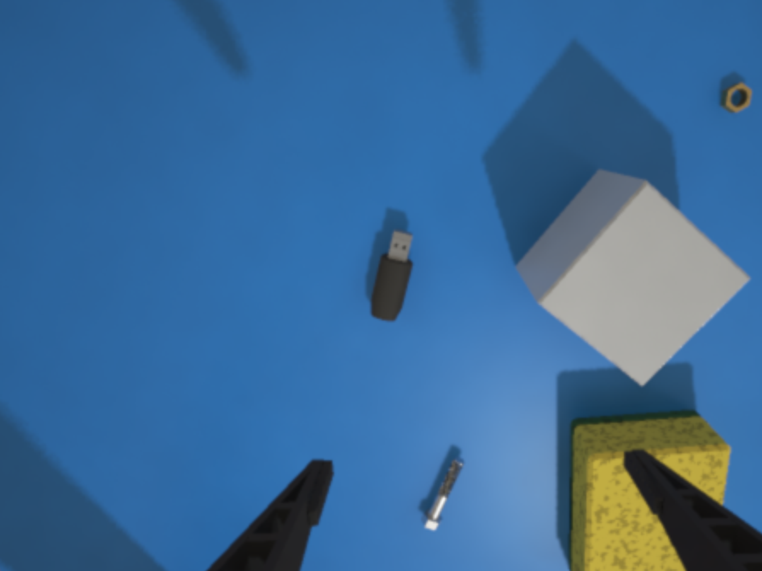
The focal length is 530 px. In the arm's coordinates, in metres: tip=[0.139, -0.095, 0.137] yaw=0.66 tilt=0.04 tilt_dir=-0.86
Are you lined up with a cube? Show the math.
Cube: pixel (629, 273)
Where the gripper would land: (458, 317)
Error right in the picture ≈ 0.058 m
Error up in the picture ≈ 0.034 m
Picture right, in the arm's axes = (cos(yaw), sin(yaw)) = (cos(0.66), sin(0.66)) = (0.790, 0.613)
Picture up, in the arm's axes = (-sin(yaw), cos(yaw)) = (-0.613, 0.790)
Move = error right × picture right + error up × picture up = 0.058 × (0.790, 0.613) + 0.034 × (-0.613, 0.790) = (0.025, 0.062) m
New position = tip + move = (0.139, -0.095) + (0.025, 0.062) = (0.164, -0.033) m
Distance to move = √(0.025² + 0.062²) = 0.067 m
Lined up (within 0.02 m)? 0.067 ≥ 0.02, so no
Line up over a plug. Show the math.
Plug: pixel (392, 278)
Where the gripper would land: (458, 317)
Error right in the picture ≈ -0.029 m
Error up in the picture ≈ 0.023 m
Picture right, in the arm's axes = (cos(yaw), sin(yaw)) = (cos(0.66), sin(0.66)) = (0.790, 0.613)
Picture up, in the arm's axes = (-sin(yaw), cos(yaw)) = (-0.613, 0.790)
Move = error right × picture right + error up × picture up = -0.029 × (0.790, 0.613) + 0.023 × (-0.613, 0.790) = (-0.037, 0.000) m
New position = tip + move = (0.139, -0.095) + (-0.037, 0.000) = (0.102, -0.095) m
Distance to move = √((-0.037)² + 0.000²) = 0.037 m
Lined up already (within 0.02 m)? 0.037 ≥ 0.02, so no
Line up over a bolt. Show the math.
Bolt: pixel (442, 496)
Where the gripper would land: (458, 317)
Error right in the picture ≈ -0.010 m
Error up in the picture ≈ -0.095 m
Picture right, in the arm's axes = (cos(yaw), sin(yaw)) = (cos(0.66), sin(0.66)) = (0.790, 0.613)
Picture up, in the arm's axes = (-sin(yaw), cos(yaw)) = (-0.613, 0.790)
Move = error right × picture right + error up × picture up = -0.010 × (0.790, 0.613) + (-0.095) × (-0.613, 0.790) = (0.050, -0.081) m
New position = tip + move = (0.139, -0.095) + (0.050, -0.081) = (0.189, -0.176) m
Distance to move = √(0.050² + (-0.081)²) = 0.095 m
Lined up already (within 0.02 m)? 0.095 ≥ 0.02, so no
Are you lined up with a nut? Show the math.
Nut: pixel (744, 98)
Where the gripper would land: (458, 317)
Error right in the picture ≈ 0.117 m
Error up in the picture ≈ 0.092 m
Picture right, in the arm's axes = (cos(yaw), sin(yaw)) = (cos(0.66), sin(0.66)) = (0.790, 0.613)
Picture up, in the arm's axes = (-sin(yaw), cos(yaw)) = (-0.613, 0.790)
Move = error right × picture right + error up × picture up = 0.117 × (0.790, 0.613) + 0.092 × (-0.613, 0.790) = (0.036, 0.144) m
New position = tip + move = (0.139, -0.095) + (0.036, 0.144) = (0.175, 0.049) m
Distance to move = √(0.036² + 0.144²) = 0.148 m
Lined up (within 0.02 m)? 0.148 ≥ 0.02, so no
